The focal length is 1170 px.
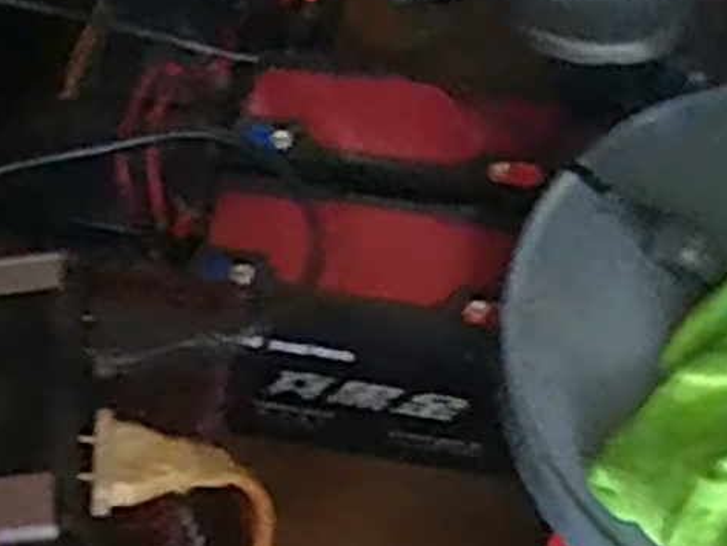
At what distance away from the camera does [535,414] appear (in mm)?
516

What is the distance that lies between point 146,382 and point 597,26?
0.285 m

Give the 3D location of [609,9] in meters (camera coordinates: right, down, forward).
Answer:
(0.115, -0.122, 0.549)

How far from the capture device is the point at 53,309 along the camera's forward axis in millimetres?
381

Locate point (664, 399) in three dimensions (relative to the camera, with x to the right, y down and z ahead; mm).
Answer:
(128, 54, 491)

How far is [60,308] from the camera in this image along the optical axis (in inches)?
15.06

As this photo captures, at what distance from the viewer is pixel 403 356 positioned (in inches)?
24.29

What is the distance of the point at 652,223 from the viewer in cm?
53.6

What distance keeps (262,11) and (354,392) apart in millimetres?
265

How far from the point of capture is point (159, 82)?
67.1 centimetres

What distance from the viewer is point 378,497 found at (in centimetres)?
68.8

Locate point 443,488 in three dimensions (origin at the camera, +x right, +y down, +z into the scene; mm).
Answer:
(47, 126, 677)

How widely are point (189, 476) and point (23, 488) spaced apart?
54 mm

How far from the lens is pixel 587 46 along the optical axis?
55.1cm

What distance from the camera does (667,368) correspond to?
0.503 meters

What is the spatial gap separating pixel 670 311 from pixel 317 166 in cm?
21.7
